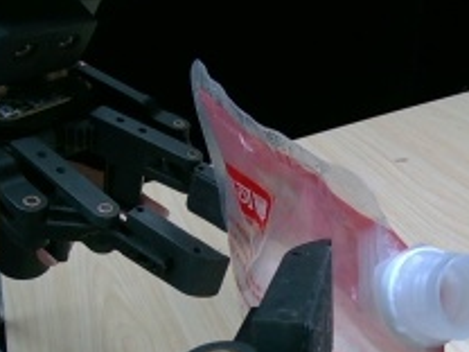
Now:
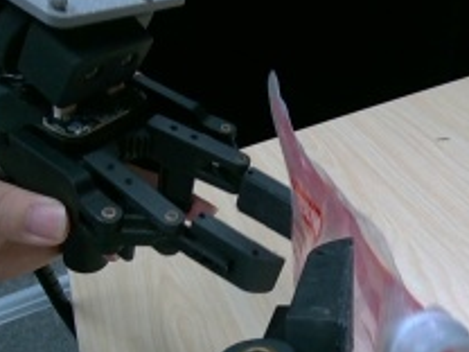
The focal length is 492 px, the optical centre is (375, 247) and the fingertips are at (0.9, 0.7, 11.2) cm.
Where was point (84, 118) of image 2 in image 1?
[17, 102]
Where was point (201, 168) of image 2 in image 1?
[150, 164]
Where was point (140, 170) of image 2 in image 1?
[84, 167]
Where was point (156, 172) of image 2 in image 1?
[102, 170]
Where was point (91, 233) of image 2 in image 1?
[12, 224]
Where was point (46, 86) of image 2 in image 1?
out of view
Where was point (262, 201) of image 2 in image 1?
[212, 199]
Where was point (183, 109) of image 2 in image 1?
[133, 102]
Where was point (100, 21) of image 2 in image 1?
out of view
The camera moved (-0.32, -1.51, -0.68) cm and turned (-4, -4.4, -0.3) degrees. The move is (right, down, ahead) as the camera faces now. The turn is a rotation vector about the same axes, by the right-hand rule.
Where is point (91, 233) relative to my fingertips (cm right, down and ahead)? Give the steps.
Match in image 1: (12, 224)
Lens distortion: small
Without the rotation = (12, 224) rotated by (4, 4.4, 0.3) degrees = (66, 190)
Parallax in y = 190 − 233 = -43 px
Pixels from centre = 190 − 247 = -57 px
Depth = (focal length × move down − pixels from centre × move ahead) / parallax = (492 × (-1.51) − (-57) × (-0.68)) / (-43) = (-742.92 − 38.76) / (-43) = -781.68 / (-43) = 18.2 cm
Right of the camera = (x − centre x) × depth / focal length = (91 − 375) × 18.2 / 492 = -10.5 cm
Down from the camera = (y − centre y) × depth / focal length = (233 − 247) × 18.2 / 492 = -0.5 cm
Offset = (right, down, depth) − fingertips = (-10.5, -0.5, 18.2) − (0.9, 0.7, 11.2) = (-11.4, -1.2, 7.0) cm
Is that point where the fingertips would close? no
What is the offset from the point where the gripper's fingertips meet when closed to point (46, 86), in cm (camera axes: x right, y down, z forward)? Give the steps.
Match in image 1: out of view, so can't triangulate
Estimated depth ≈ 18.4 cm
Right of the camera ≈ -12.5 cm
Down from the camera ≈ -6.1 cm
Offset = (right, down, depth) − fingertips = (-12.5, -6.1, 18.4) − (0.9, 0.7, 11.2) = (-13.4, -6.8, 7.2) cm
Is that point where the fingertips would close? no
